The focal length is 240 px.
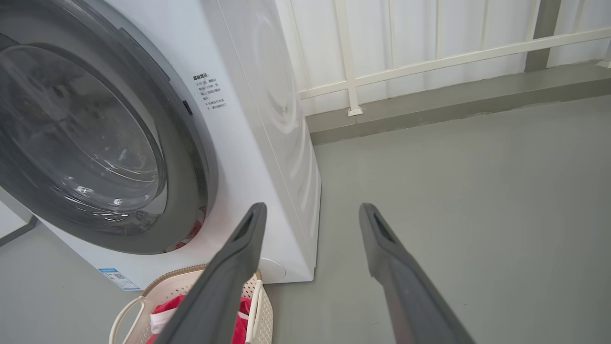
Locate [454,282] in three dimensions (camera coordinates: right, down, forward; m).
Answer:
(0.319, 0.240, 0.491)

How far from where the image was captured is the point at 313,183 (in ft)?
2.43

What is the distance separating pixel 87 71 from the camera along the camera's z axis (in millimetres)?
306

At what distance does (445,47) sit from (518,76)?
1.345 ft

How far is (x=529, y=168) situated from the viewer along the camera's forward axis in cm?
69.4

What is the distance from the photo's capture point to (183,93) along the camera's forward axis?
0.32 meters

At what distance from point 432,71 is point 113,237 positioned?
1439mm

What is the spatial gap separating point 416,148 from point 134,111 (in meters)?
0.95

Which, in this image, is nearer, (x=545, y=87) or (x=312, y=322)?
(x=312, y=322)

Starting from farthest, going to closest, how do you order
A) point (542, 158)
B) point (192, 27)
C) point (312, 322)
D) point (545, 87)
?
point (545, 87), point (542, 158), point (312, 322), point (192, 27)

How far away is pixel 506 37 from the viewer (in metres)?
1.02

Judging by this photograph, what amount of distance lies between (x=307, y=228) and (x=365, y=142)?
0.65m

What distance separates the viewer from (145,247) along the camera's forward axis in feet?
1.58

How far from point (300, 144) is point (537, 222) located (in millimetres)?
618

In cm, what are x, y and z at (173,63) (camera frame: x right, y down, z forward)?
(-17.7, -14.3, 30.9)

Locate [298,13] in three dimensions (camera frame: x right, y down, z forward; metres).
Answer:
(-0.032, -0.709, 1.044)

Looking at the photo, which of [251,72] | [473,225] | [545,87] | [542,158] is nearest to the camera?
[251,72]

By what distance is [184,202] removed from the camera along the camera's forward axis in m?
0.40

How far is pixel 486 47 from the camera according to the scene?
3.412ft

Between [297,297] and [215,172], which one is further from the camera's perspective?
[297,297]

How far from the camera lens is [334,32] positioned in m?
1.07

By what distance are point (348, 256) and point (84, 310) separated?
2.750ft

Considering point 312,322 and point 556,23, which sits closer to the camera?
point 312,322
